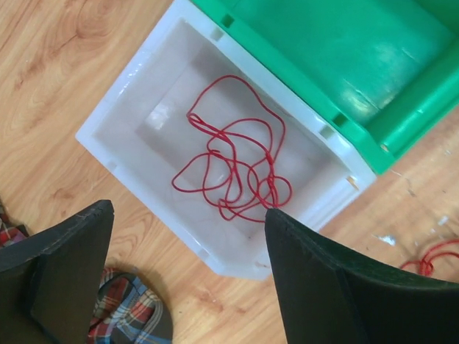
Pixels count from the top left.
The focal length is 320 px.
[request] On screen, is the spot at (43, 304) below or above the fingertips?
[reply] Below.
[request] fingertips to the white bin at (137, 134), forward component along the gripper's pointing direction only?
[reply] 12.8 cm.
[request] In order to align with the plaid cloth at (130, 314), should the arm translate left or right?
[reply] Left.
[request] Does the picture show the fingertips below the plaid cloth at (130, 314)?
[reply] No.
